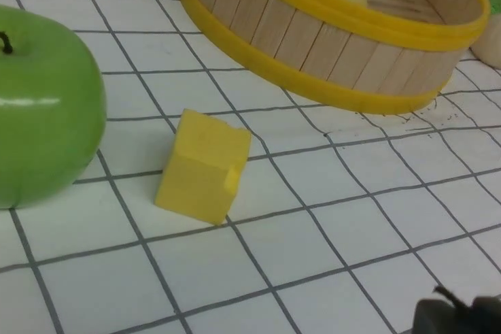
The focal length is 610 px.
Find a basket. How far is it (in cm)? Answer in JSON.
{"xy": [365, 59], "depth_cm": 36.8}
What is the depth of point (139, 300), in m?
0.245
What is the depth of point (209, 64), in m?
0.380
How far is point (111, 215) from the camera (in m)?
0.270
